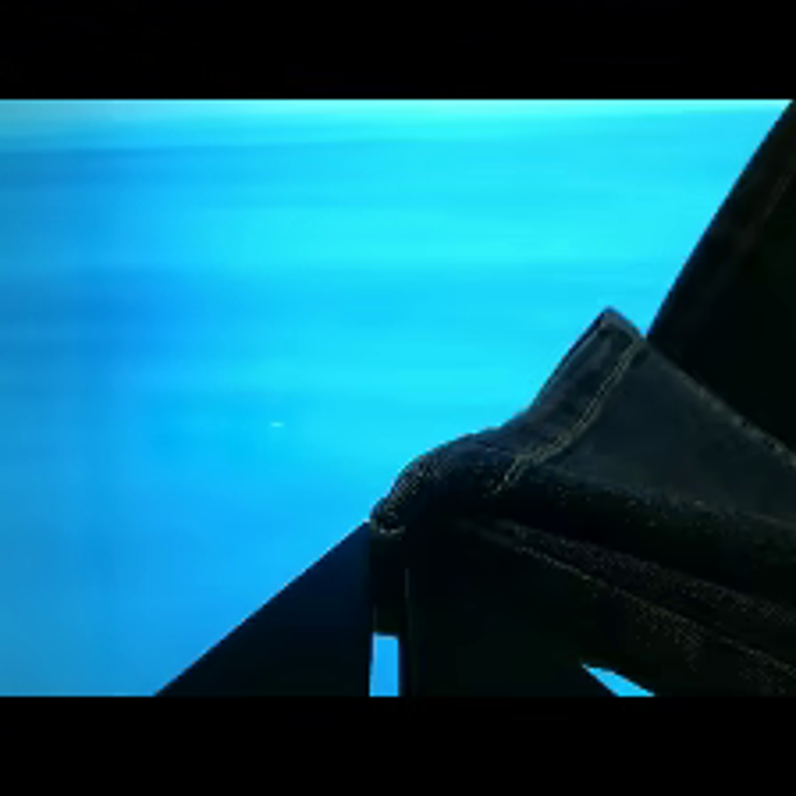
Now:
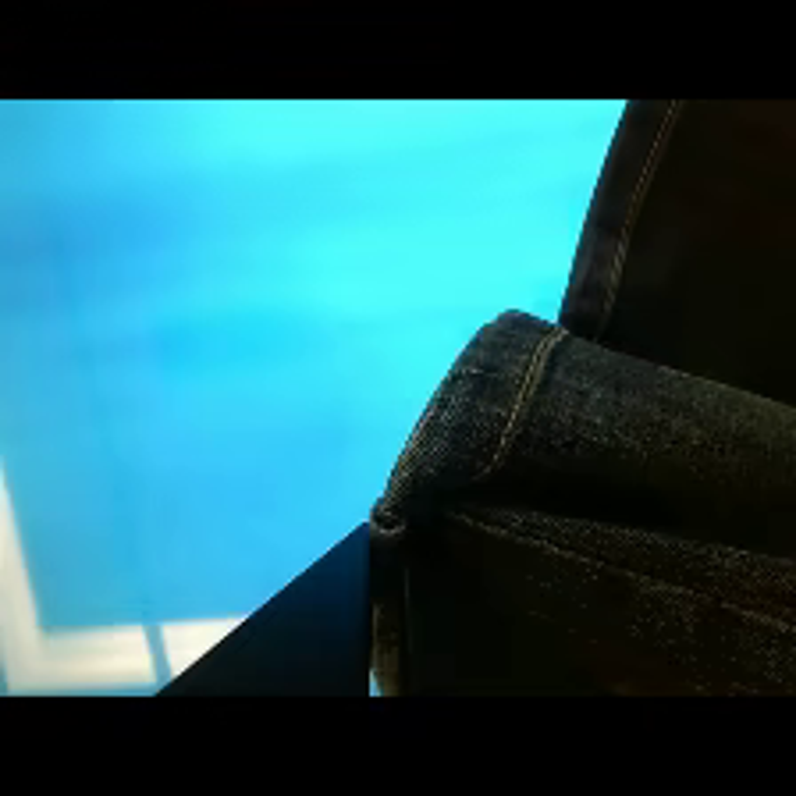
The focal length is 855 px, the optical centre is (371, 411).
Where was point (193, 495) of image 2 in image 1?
[260, 530]
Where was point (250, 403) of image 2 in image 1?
[330, 456]
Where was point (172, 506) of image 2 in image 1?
[238, 536]
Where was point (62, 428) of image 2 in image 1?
[152, 450]
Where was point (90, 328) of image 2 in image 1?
[200, 368]
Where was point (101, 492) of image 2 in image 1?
[174, 513]
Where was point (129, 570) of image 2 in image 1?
[184, 589]
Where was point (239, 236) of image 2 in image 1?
[351, 312]
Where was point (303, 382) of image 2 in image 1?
[382, 445]
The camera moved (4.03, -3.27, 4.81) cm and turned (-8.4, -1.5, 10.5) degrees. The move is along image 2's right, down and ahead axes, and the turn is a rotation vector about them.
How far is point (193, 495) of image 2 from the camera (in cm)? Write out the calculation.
Same point in image 1: (260, 530)
Lens distortion: small
With the camera's turn undone = (260, 530) rotated by (8.4, 1.5, -10.5) degrees = (296, 420)
Disparity in x = 296 - 193 = 103 px
Pixels from centre = 296 - 371 = -75 px
Depth = (focal length × move right - pixels from centre × move ahead) / disparity = (855 × 4.03 - (-75) × 4.81) / 103 = (3445.65 - (-360.75)) / 103 = 3806.4 / 103 = 37.0 cm
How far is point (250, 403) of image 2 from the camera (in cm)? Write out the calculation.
Same point in image 1: (330, 456)
Lens distortion: small
With the camera's turn undone = (330, 456) rotated by (8.4, 1.5, -10.5) degrees = (350, 336)
Disparity in x = 350 - 250 = 100 px
Pixels from centre = 350 - 371 = -21 px
Depth = (focal length × move right - pixels from centre × move ahead) / disparity = (855 × 4.03 - (-21) × 4.81) / 100 = (3445.65 - (-101.01)) / 100 = 3546.66 / 100 = 35.5 cm
